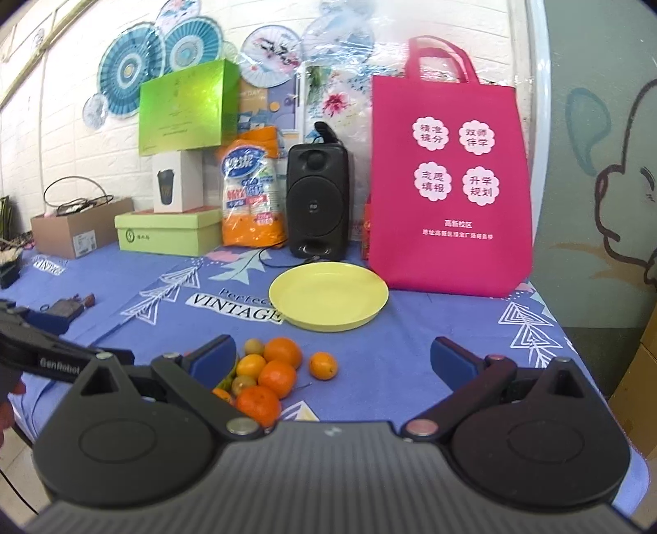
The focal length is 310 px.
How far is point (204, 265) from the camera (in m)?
0.600
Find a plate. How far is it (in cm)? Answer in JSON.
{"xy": [329, 301], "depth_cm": 48.3}
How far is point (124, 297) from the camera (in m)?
0.463
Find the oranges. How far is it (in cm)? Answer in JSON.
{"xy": [277, 377], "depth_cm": 28.6}
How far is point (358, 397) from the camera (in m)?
0.297
